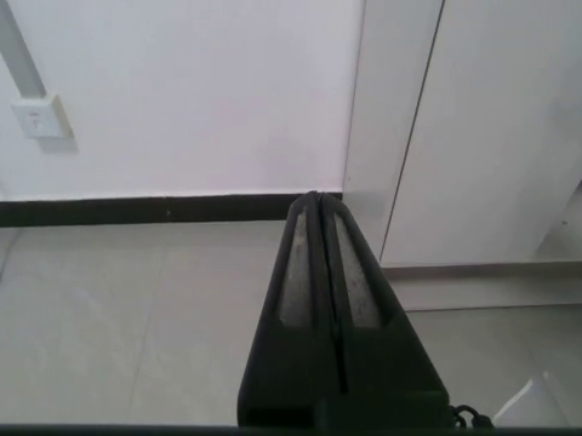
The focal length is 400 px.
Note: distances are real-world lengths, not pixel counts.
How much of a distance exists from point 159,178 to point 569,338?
0.902 meters

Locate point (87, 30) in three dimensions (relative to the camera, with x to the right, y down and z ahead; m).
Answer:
(-0.347, -0.319, 0.661)

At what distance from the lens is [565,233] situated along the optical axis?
29.88 inches

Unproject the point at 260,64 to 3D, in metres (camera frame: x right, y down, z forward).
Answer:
(-0.059, -0.280, 0.722)

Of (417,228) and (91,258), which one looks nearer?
(417,228)

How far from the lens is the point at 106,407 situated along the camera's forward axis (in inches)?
25.20

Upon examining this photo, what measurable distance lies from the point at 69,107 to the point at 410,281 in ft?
2.445

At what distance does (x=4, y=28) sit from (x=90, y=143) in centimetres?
23.2

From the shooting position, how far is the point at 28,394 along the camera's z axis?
651mm

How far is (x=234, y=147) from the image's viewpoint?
0.824m

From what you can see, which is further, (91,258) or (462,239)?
(91,258)

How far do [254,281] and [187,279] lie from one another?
0.458 ft

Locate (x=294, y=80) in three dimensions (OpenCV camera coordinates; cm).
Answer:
(0.3, -25.9, 74.6)

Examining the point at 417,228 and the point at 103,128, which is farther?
the point at 103,128

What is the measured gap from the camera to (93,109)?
74.8 cm

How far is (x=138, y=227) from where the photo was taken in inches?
35.94

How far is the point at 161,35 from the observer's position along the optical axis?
677mm

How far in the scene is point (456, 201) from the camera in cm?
58.9

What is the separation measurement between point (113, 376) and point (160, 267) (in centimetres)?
23.8

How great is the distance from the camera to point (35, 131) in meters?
0.736

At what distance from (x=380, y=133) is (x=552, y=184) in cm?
26.2
